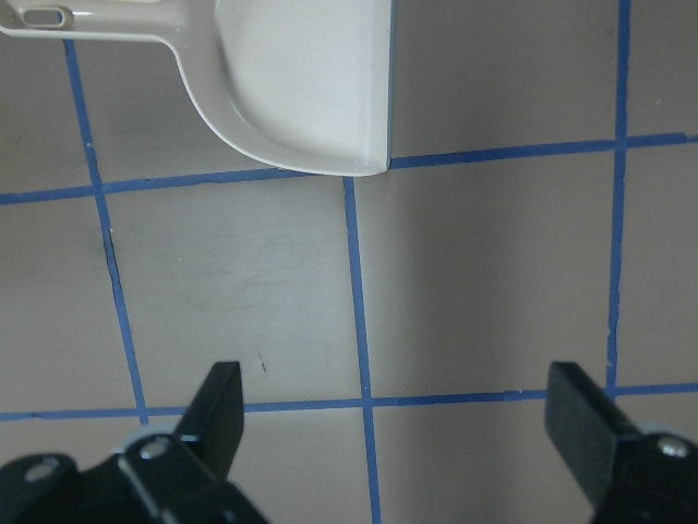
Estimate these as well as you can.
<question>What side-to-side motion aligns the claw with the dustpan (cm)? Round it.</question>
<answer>8 cm to the left</answer>
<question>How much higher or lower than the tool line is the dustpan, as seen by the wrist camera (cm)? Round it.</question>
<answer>14 cm up</answer>
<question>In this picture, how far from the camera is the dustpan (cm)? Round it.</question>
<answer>44 cm</answer>
